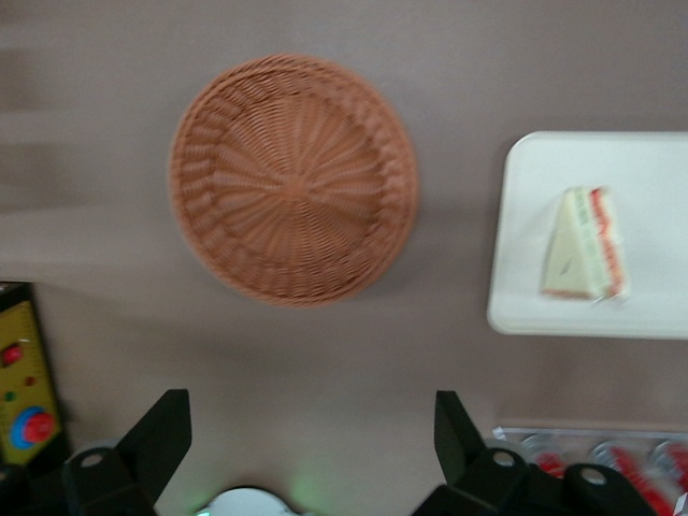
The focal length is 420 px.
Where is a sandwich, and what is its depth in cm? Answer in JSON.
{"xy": [584, 245], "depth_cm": 52.0}
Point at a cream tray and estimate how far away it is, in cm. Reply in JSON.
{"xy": [645, 173], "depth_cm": 50.9}
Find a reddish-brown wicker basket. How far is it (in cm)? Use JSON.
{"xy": [292, 180], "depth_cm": 52.4}
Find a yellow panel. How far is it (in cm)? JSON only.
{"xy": [22, 376], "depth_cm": 59.4}
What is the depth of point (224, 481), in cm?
70.6
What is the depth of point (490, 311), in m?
0.575
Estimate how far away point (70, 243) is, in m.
0.586
